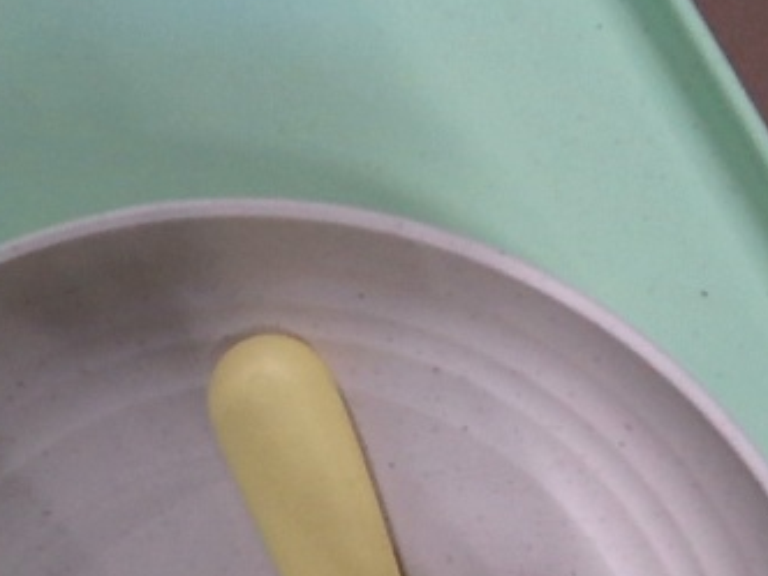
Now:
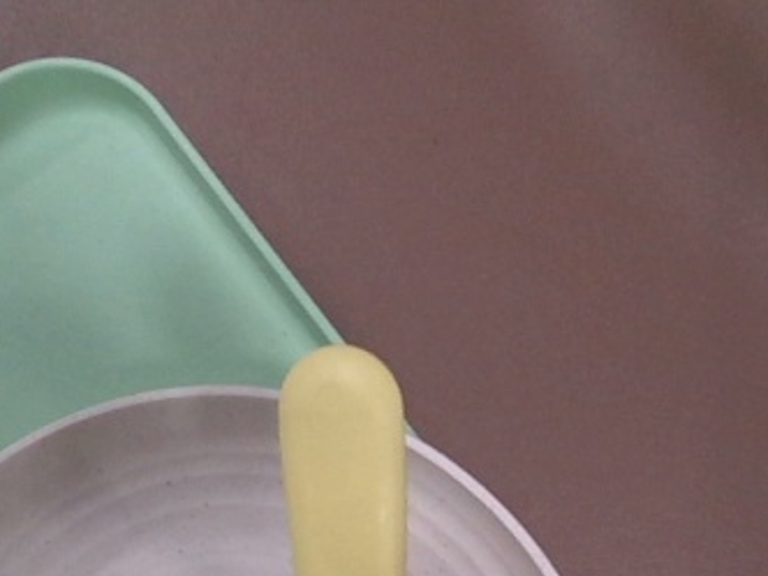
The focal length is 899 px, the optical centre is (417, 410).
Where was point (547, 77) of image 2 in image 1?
out of view
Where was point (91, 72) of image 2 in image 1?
out of view
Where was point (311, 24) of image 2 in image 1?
out of view
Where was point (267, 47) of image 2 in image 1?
out of view
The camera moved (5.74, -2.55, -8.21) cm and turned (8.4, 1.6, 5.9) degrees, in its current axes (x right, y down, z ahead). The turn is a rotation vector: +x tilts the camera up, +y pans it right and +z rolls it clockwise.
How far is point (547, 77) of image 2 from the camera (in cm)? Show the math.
Match in image 1: out of view, so can't triangulate
Estimated depth ≈ 27.5 cm
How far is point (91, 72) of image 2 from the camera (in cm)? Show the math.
Match in image 1: out of view, so can't triangulate
Estimated depth ≈ 25.3 cm
